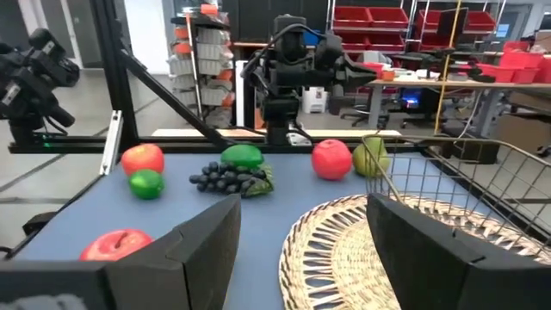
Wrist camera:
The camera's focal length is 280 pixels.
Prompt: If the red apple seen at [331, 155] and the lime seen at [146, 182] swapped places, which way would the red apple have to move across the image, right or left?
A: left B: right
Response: A

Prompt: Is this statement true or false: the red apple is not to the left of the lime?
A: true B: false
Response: A

